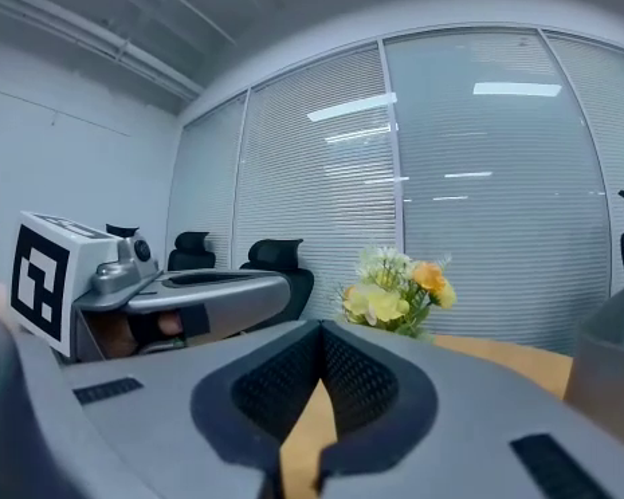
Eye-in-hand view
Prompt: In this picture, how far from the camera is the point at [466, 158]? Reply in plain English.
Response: From where the picture was taken, the point at [466, 158] is about 697 millimetres away.

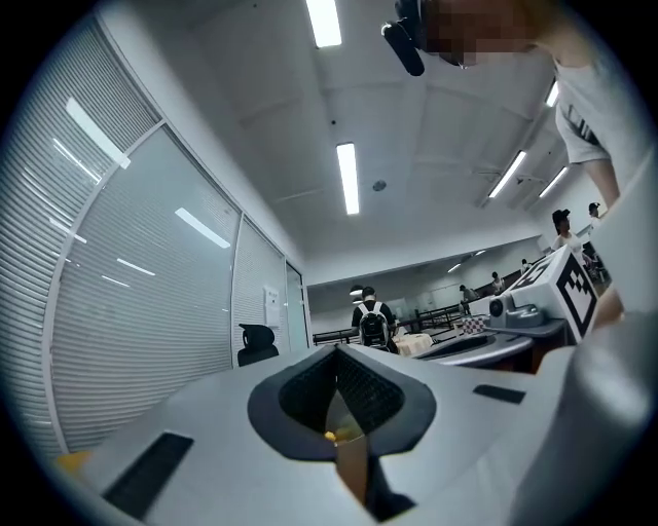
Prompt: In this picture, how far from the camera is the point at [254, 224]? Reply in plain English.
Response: From where the picture was taken, the point at [254, 224] is about 1648 millimetres away.

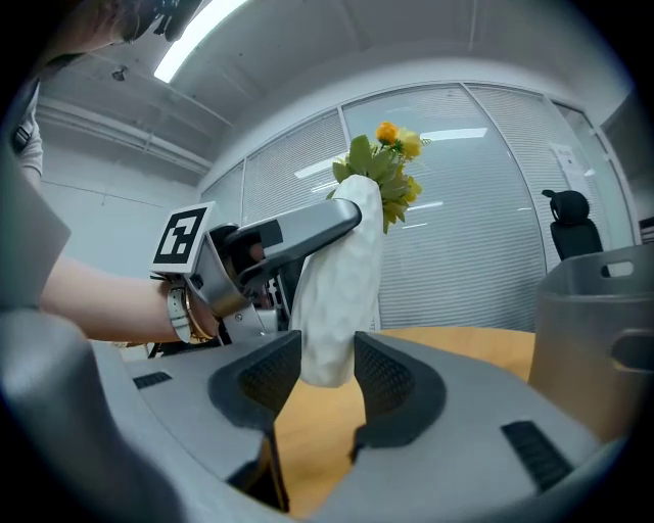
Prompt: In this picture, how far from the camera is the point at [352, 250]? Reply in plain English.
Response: From where the picture was taken, the point at [352, 250] is about 113 millimetres away.

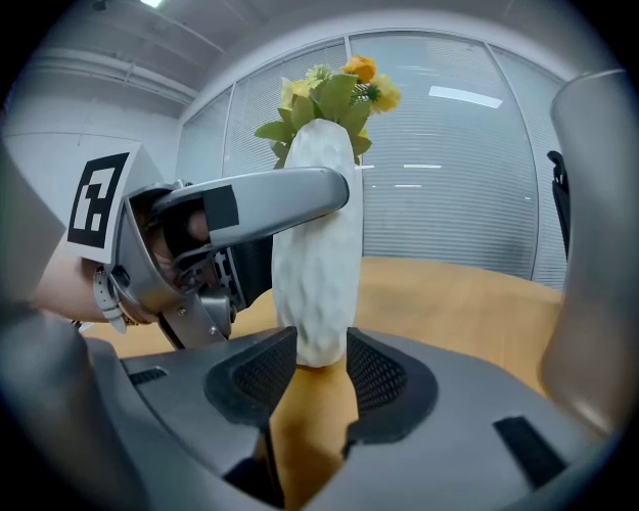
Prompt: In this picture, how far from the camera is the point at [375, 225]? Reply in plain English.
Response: From where the picture was taken, the point at [375, 225] is about 734 millimetres away.

